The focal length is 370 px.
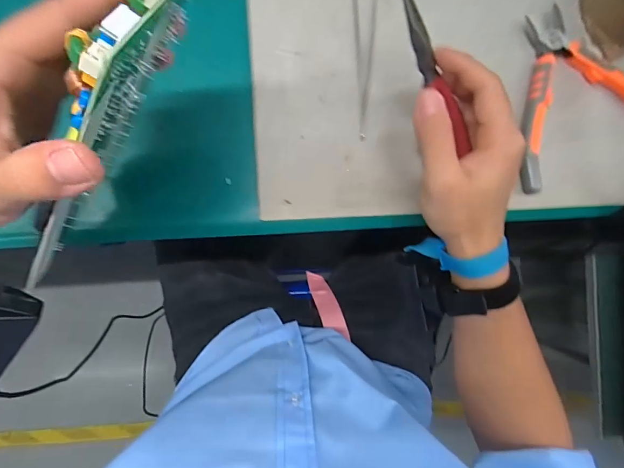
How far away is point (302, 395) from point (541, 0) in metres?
0.412

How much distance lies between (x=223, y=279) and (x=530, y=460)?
41.6cm

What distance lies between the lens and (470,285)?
0.954ft

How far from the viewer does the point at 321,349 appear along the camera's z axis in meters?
0.416

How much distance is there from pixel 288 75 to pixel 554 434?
393 millimetres

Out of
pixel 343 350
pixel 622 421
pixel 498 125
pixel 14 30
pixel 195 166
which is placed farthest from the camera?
pixel 622 421

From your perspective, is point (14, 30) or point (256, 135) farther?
point (256, 135)

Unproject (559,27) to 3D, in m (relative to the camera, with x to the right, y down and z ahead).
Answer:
(0.211, -0.176, 0.314)

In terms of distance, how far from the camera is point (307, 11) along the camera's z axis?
1.050 feet

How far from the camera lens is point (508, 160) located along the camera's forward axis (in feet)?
0.792

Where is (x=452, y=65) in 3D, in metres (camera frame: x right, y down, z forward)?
(0.096, -0.115, 0.252)

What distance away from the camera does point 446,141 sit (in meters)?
0.242

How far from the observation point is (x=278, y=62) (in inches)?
12.55

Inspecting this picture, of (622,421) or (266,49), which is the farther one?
(622,421)

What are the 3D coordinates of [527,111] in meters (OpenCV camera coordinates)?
(0.186, -0.106, 0.316)

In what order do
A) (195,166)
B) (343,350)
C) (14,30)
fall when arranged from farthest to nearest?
(343,350)
(195,166)
(14,30)

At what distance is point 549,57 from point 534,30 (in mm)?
27

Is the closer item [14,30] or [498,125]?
[14,30]

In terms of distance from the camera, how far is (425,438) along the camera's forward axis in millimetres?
322

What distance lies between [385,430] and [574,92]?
0.362 m

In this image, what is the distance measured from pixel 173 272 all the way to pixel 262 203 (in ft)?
0.912

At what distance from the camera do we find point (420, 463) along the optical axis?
0.294m

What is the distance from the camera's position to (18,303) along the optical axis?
22.3cm
